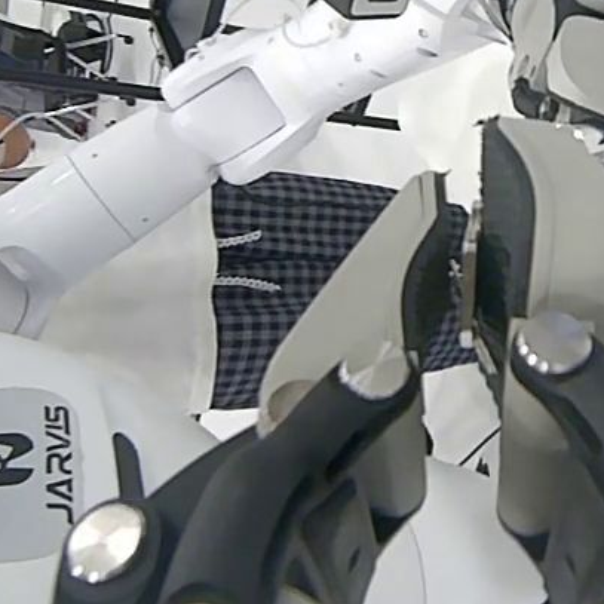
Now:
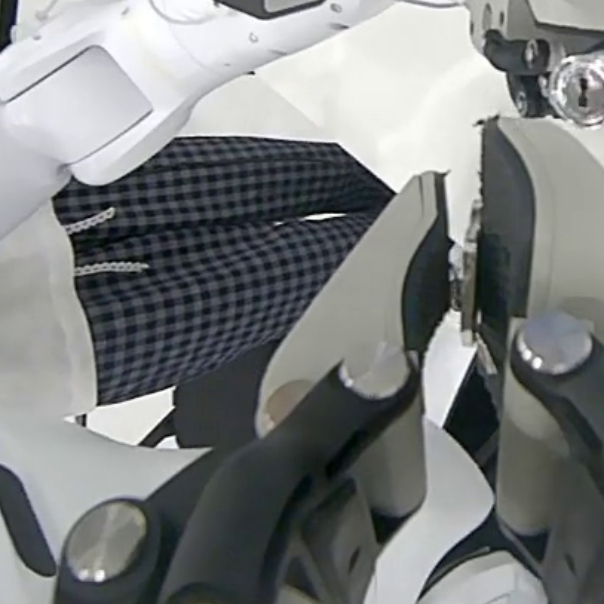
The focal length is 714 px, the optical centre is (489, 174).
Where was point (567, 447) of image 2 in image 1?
on the gripper
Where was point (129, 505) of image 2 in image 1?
on the gripper
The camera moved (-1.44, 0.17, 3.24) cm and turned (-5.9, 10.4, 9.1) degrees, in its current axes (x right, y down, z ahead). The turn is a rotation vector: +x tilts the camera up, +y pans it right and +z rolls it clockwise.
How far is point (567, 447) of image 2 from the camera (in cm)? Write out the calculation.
In image 1: it moves with the camera, so can't triangulate
Depth ≈ 8.2 cm
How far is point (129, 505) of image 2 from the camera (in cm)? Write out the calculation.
In image 1: it moves with the camera, so can't triangulate
Depth ≈ 7.4 cm
